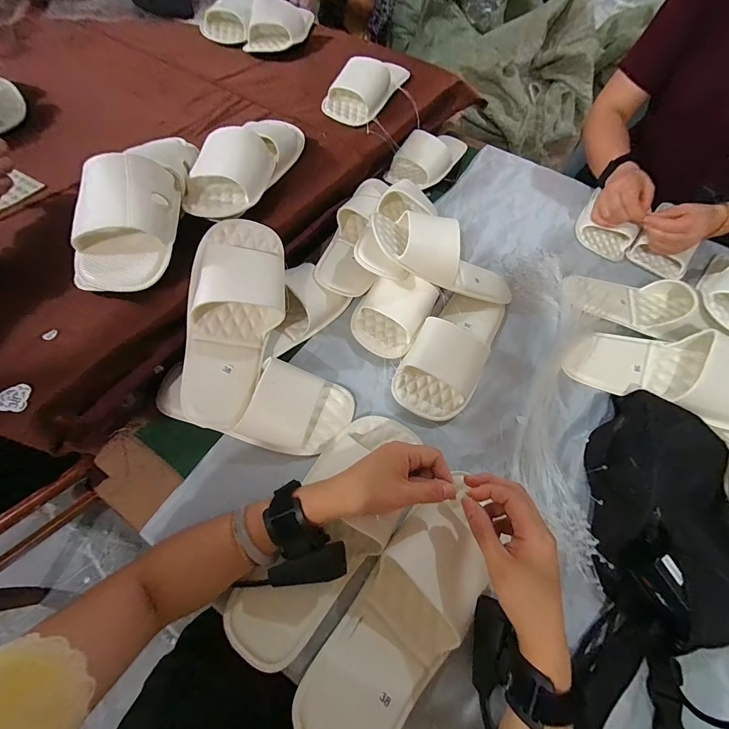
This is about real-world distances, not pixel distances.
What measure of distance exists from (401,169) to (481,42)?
57.59 inches

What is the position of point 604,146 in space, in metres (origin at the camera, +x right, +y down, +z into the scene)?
(0.530, -0.481, 0.732)

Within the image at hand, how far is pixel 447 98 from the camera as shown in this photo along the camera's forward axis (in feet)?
2.28

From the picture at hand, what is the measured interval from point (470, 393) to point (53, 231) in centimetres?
62.4

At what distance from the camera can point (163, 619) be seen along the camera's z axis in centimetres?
30.5

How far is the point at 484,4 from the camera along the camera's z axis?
5.419 feet

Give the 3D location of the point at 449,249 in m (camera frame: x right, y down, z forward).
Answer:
(0.117, -0.157, 0.454)

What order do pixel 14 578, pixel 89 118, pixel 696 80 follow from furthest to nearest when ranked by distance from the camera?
pixel 14 578 → pixel 696 80 → pixel 89 118

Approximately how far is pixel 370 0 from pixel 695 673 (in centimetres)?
149.8

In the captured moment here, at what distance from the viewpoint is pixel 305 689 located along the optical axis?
0.29m

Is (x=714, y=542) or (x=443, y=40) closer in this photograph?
(x=714, y=542)

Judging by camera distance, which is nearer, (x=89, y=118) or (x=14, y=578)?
(x=89, y=118)

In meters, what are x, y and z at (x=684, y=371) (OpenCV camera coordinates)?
(0.439, 0.010, 0.455)

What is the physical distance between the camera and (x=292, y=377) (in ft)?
1.31

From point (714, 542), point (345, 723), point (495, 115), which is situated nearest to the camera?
point (345, 723)

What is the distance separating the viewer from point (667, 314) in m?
0.53

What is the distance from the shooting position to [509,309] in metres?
0.54

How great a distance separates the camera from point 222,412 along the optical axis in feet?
1.30

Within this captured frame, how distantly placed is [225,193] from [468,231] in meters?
0.43

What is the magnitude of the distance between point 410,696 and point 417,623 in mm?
54

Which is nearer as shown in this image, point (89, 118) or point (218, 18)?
point (89, 118)

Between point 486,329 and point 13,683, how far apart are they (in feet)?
1.81

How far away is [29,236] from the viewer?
0.44 metres
